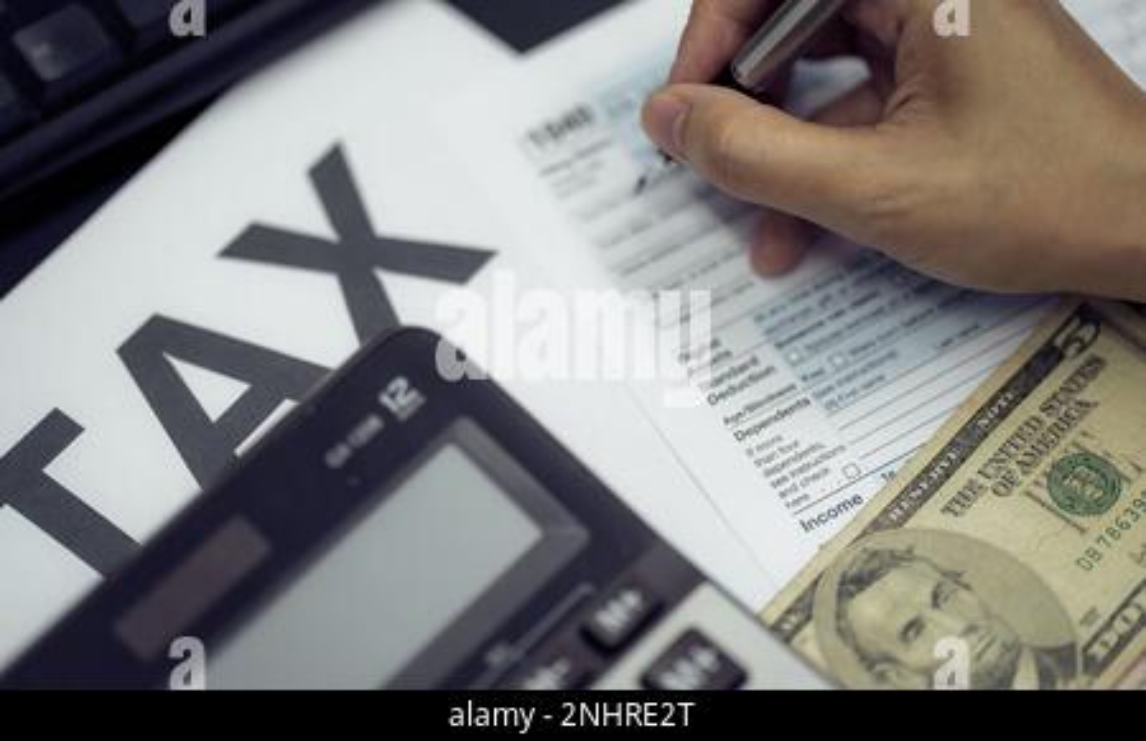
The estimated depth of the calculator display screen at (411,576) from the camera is 13.1 inches.
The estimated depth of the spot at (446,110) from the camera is 16.2 inches.
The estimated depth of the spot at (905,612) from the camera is 14.0 inches.
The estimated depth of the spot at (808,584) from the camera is 14.2 inches.
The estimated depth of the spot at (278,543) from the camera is 13.1 inches.
